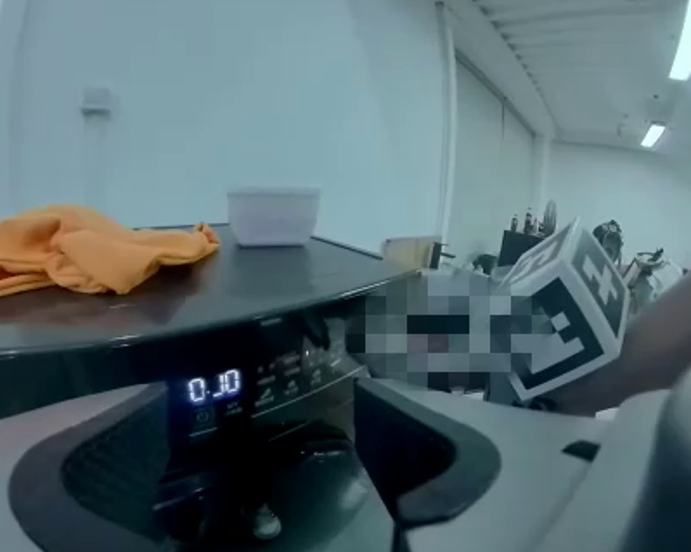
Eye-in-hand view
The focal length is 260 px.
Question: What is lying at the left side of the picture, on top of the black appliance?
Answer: An orange cloth

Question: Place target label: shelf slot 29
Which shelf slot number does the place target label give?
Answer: Slot 29

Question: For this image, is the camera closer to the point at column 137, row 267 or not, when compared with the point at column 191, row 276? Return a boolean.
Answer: true

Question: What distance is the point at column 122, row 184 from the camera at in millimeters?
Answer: 597

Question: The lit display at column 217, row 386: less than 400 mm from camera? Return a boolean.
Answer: true

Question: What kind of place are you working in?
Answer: You are in a plain indoor room with pale walls and strip lights on the ceiling.

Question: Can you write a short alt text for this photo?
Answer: A gripper's view of a black appliance with a glowing panel, with a cloth and a small tub on top.

